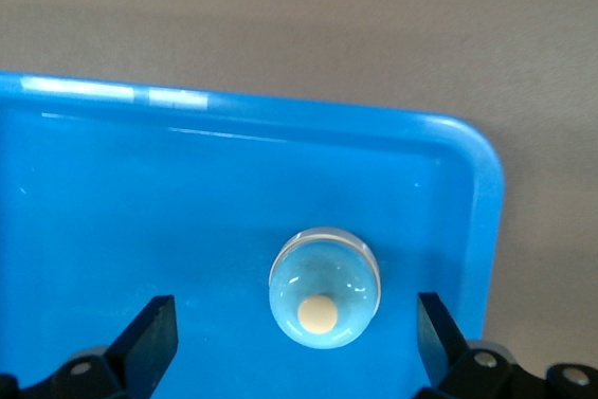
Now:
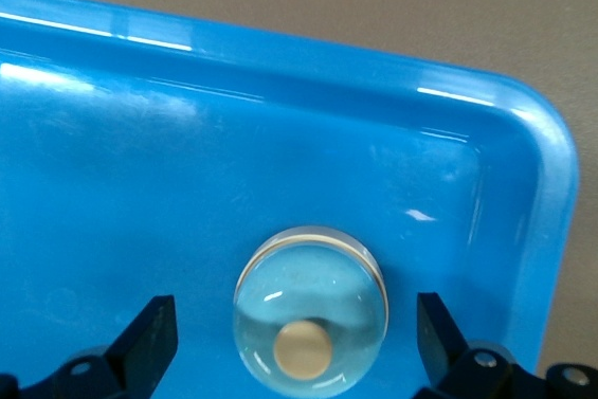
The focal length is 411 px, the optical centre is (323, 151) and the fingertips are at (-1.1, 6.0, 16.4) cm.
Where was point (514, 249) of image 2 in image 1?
[462, 233]
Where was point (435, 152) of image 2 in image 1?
[404, 166]
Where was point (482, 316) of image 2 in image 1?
[445, 278]
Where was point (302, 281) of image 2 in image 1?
[314, 268]
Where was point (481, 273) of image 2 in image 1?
[442, 248]
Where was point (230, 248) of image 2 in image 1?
[263, 246]
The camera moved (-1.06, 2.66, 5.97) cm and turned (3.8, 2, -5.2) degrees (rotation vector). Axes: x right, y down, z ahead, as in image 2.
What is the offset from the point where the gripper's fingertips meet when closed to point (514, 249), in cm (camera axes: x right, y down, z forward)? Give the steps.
Same point in image 1: (462, 233)
Lens distortion: small
With the camera's turn undone = (462, 233) rotated by (-3.8, -2, 5.2) degrees = (439, 272)
Disparity in x = 439 - 514 = -75 px
Pixels from centre = 439 - 323 = 116 px
Depth = (focal length * move right - pixels from centre * move ahead) / disparity = (411 * (-1.06) - 116 * 5.97) / (-75) = (-435.66 - 692.52) / (-75) = -1128.18 / (-75) = 15.0 cm
Right of the camera = (x - centre x) * depth / focal length = (514 - 323) * 15.0 / 411 = 7.0 cm
Down from the camera = (y - centre y) * depth / focal length = (249 - 151) * 15.0 / 411 = 3.6 cm
From the fingertips = (right, down, depth) - fingertips = (7.0, 3.6, 15.0) - (-1.1, 6.0, 16.4) = (8.1, -2.4, -1.4) cm
Between the fingers? no
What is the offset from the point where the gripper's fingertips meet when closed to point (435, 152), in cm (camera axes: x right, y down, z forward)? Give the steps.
Same point in image 1: (404, 166)
Lens distortion: small
With the camera's turn undone = (404, 166) rotated by (-3.8, -2, 5.2) degrees = (387, 200)
Disparity in x = 387 - 435 = -48 px
Pixels from centre = 387 - 323 = 64 px
Depth = (focal length * move right - pixels from centre * move ahead) / disparity = (411 * (-1.06) - 64 * 5.97) / (-48) = (-435.66 - 382.08) / (-48) = -817.74 / (-48) = 17.0 cm
Right of the camera = (x - centre x) * depth / focal length = (435 - 323) * 17.0 / 411 = 4.6 cm
Down from the camera = (y - centre y) * depth / focal length = (152 - 151) * 17.0 / 411 = 0.0 cm
From the fingertips = (right, down, depth) - fingertips = (4.6, 0.0, 17.0) - (-1.1, 6.0, 16.4) = (5.7, -6.0, 0.6) cm
Between the fingers? no
